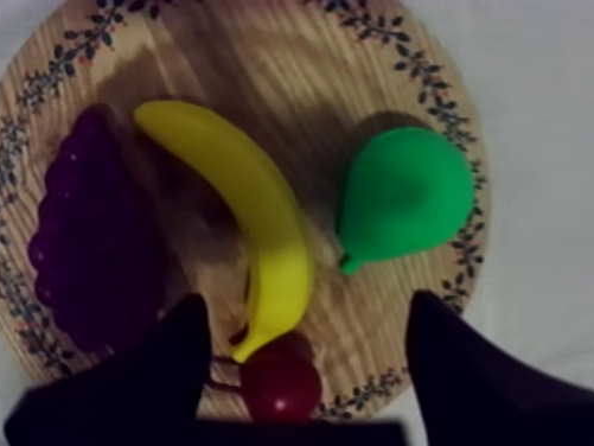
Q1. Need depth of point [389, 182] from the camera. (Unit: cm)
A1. 21.0 cm

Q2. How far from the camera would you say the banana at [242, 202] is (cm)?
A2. 21.1 cm

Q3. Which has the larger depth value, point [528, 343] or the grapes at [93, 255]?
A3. point [528, 343]

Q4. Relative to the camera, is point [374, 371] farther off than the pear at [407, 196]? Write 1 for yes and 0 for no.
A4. 1

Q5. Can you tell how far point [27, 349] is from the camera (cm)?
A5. 22.2 cm

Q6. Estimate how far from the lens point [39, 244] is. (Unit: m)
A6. 0.182 m

